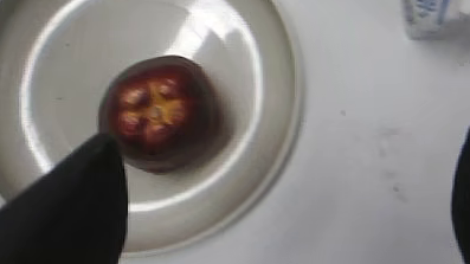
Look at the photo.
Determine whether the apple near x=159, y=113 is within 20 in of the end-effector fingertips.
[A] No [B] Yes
B
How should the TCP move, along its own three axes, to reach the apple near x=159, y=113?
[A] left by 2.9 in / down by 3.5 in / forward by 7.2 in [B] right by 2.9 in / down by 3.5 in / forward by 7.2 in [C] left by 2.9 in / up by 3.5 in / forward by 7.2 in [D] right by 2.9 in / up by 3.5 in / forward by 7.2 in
A
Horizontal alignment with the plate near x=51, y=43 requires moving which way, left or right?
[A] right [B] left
B
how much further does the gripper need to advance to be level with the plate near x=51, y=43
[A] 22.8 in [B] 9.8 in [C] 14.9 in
B
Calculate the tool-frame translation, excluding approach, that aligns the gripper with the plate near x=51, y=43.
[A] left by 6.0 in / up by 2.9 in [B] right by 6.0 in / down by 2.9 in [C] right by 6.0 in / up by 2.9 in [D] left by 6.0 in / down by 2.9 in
D
